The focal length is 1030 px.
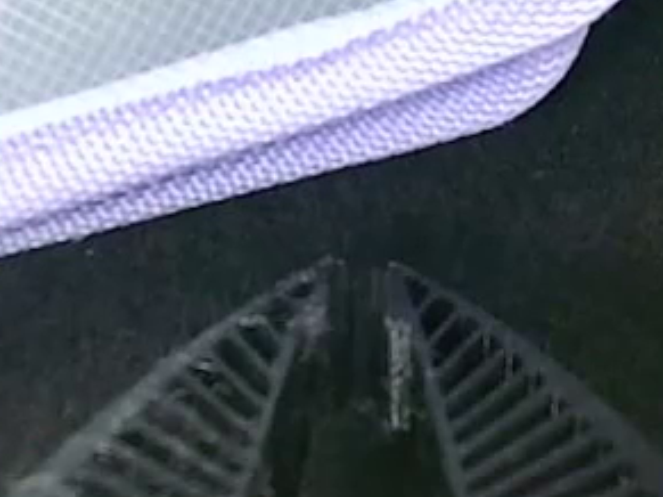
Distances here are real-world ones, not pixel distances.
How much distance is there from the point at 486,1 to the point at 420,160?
0.032 m

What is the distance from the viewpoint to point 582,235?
0.487ft

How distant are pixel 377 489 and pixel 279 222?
0.039m

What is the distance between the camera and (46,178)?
0.421 feet

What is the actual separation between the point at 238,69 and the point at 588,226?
0.188 feet

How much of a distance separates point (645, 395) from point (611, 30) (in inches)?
2.11

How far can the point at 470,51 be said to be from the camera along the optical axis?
0.124 m

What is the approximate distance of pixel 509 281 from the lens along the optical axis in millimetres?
149

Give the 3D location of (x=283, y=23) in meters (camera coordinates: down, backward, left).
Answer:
(-0.032, -0.148, 0.007)

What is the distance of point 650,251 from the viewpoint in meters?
0.149

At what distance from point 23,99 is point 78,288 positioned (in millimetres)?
28

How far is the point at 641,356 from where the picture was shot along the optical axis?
149mm

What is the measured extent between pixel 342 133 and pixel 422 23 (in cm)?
2.4

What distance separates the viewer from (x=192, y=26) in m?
0.148

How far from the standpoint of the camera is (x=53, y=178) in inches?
5.06

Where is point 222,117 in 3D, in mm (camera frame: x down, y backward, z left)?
(-16, -127, 13)

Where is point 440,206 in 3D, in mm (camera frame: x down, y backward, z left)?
(-6, -149, -16)

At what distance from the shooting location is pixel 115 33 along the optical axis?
0.485 feet
